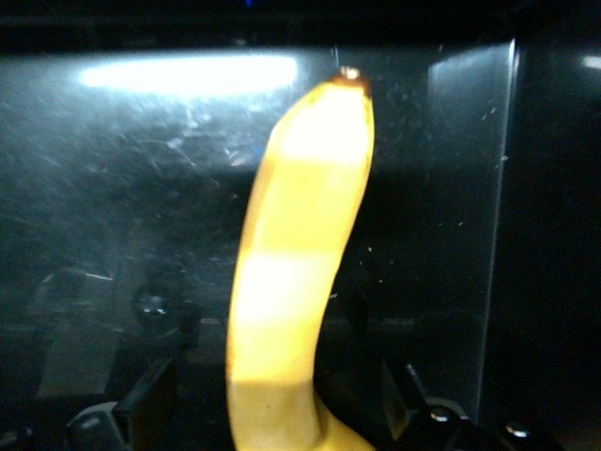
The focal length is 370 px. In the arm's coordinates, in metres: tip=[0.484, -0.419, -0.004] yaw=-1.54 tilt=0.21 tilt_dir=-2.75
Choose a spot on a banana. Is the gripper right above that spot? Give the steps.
Banana: pixel (300, 283)
Going straight down, the gripper lands at: (280, 367)
Error right in the image ≈ 0.008 m
Error up in the image ≈ 0.054 m
Image right, in the arm's axes = (cos(yaw), sin(yaw)) = (cos(-1.54), sin(-1.54)) = (0.031, -1.000)
Image up, in the arm's axes = (-sin(yaw), cos(yaw)) = (1.000, 0.031)
Move = error right · image right + error up · image up = 0.008 · (0.031, -1.000) + 0.054 · (1.000, 0.031) = (0.054, -0.006) m
New position = tip + move = (0.484, -0.419) + (0.054, -0.006) = (0.538, -0.425) m
Distance to move = √(0.054² + (-0.006)²) = 0.054 m
Lined up (within 0.02 m)? 0.054 ≥ 0.02, so no
